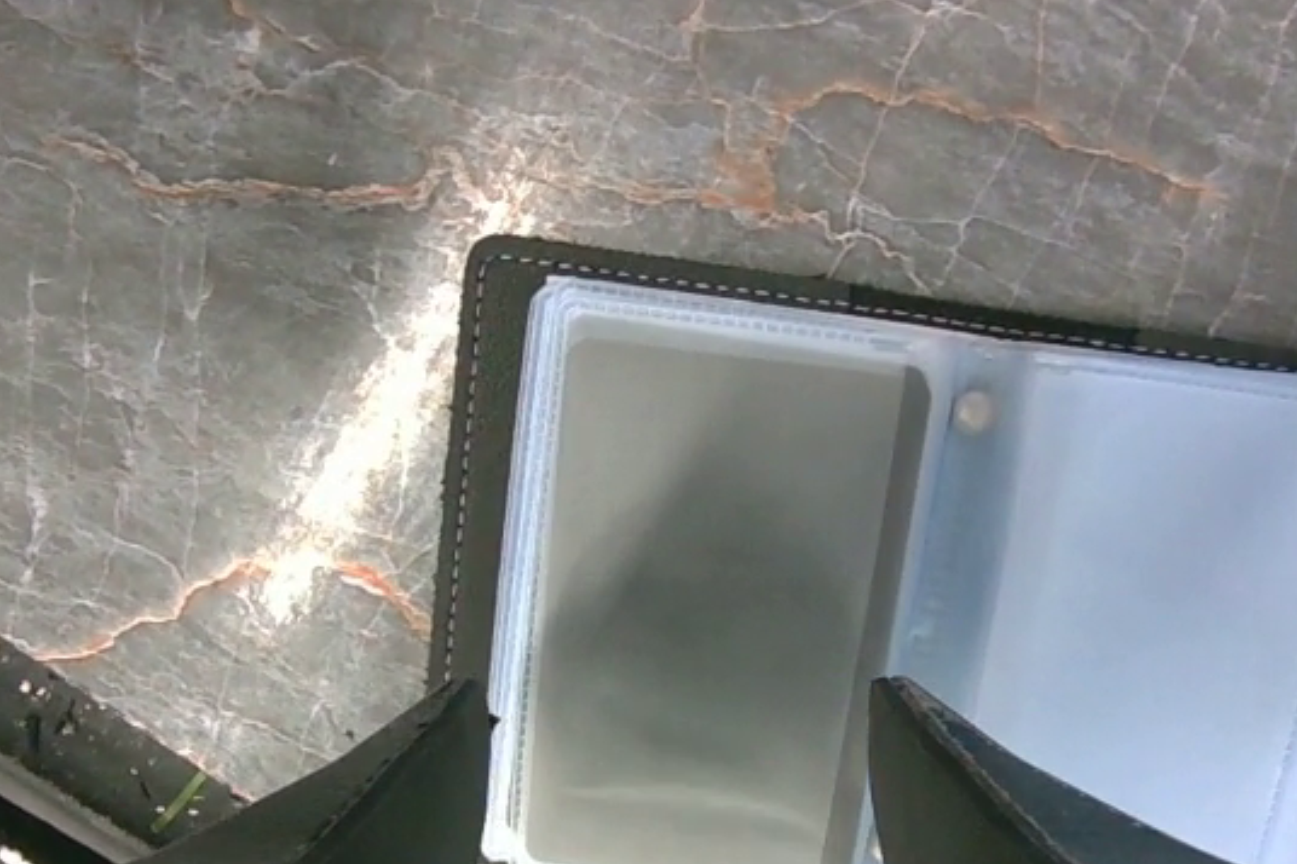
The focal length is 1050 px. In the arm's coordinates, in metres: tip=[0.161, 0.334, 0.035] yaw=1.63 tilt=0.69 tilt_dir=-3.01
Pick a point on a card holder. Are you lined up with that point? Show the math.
Card holder: pixel (823, 490)
Spot straight below the gripper: (687, 663)
Error right in the image ~ 0.022 m
Error up in the image ~ 0.028 m
Image right, in the arm's axes = (cos(yaw), sin(yaw)) = (cos(1.63), sin(1.63)) = (-0.059, 0.998)
Image up, in the arm's axes = (-sin(yaw), cos(yaw)) = (-0.998, -0.059)
Move = error right * image right + error up * image up = 0.022 * (-0.059, 0.998) + 0.028 * (-0.998, -0.059) = (-0.029, 0.020) m
New position = tip + move = (0.161, 0.334) + (-0.029, 0.020) = (0.132, 0.354) m
Length of the move = sqrt((-0.029)**2 + 0.020**2) = 0.035 m
Lined up (within 0.02 m)? 0.035 >= 0.02, so no
